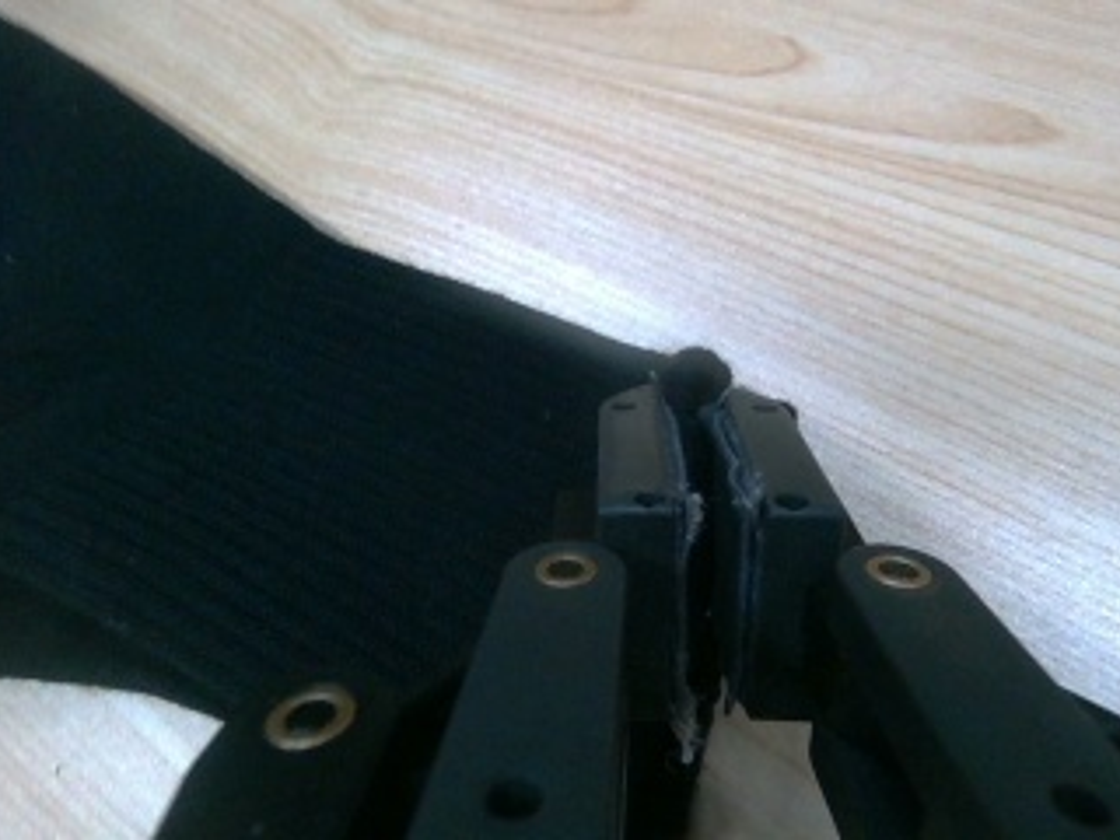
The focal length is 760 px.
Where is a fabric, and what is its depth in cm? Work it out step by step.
Location: (232, 439)
Opposite edges: (14, 675), (258, 194)
Apparent size = √((258 - 14)² + (675 - 194)²) = 539 px
Real size ≈ 10.0 cm
Distance = focal length · real size / apparent size = 760 · 10.0 / 539 = 14.1 cm
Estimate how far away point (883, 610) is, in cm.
6.5
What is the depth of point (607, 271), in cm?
14.4
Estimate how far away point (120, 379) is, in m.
0.145
